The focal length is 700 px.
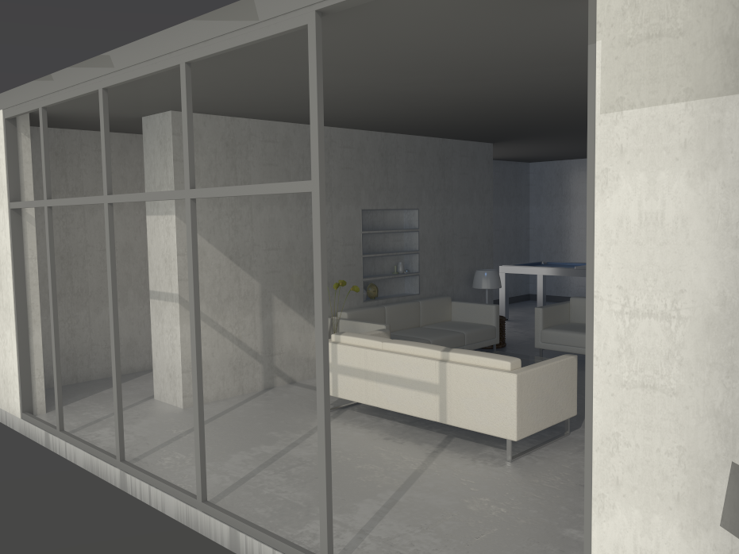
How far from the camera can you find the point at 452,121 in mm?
6846

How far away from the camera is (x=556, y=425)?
535 centimetres

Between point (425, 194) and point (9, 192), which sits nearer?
point (9, 192)

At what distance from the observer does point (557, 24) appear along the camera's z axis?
3.36 m

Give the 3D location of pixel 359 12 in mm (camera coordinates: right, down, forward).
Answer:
(-45, -1160, 3079)

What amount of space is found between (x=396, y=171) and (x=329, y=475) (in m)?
5.09

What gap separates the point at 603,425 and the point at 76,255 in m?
5.97

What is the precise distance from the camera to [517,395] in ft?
14.8

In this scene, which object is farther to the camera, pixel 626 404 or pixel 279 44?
pixel 279 44

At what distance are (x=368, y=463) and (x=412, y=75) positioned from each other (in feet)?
8.28

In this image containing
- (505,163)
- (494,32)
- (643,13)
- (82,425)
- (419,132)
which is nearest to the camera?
(643,13)

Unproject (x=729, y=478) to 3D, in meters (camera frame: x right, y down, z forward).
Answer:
(0.98, 0.55, 1.94)

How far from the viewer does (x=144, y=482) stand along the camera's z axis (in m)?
4.31

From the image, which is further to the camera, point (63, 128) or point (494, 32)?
point (63, 128)

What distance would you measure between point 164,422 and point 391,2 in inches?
153

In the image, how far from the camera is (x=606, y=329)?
2148 mm

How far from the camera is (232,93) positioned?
16.4 feet

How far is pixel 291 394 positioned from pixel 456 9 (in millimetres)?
4141

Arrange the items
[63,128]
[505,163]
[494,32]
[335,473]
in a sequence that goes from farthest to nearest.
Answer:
[505,163], [63,128], [335,473], [494,32]

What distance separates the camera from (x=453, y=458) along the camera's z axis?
15.3 feet

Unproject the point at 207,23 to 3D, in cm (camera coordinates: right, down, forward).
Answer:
(-80, -126, 348)

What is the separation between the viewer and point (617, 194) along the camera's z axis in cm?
209

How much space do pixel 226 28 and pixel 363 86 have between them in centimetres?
164
